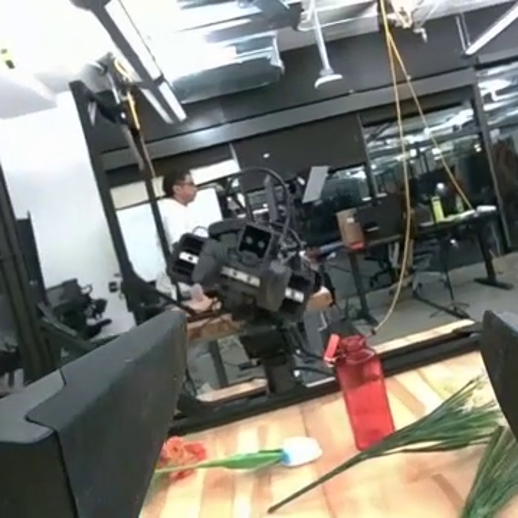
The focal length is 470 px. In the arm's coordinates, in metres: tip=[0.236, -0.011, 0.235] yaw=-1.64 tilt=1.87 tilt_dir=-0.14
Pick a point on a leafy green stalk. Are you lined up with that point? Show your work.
Leafy green stalk: pixel (502, 476)
Spot straight below the gripper: below the image
Gap right in the image: about 0.116 m
Gap up in the image: about 0.296 m
Image right, in the arm's axes = (cos(yaw), sin(yaw)) = (cos(-1.64), sin(-1.64)) = (-0.069, -0.998)
Image up, in the arm's axes = (-sin(yaw), cos(yaw)) = (0.998, -0.069)
Move = gap right * image right + gap up * image up = 0.116 * (-0.069, -0.998) + 0.296 * (0.998, -0.069) = (0.287, -0.136) m
Target = tip + move = (0.236, -0.011) + (0.287, -0.136) = (0.523, -0.147) m
Length of the move = sqrt(0.287^2 + (-0.136)^2) = 0.318 m
Lined up (within 0.02 m)? 0.318 >= 0.02, so no
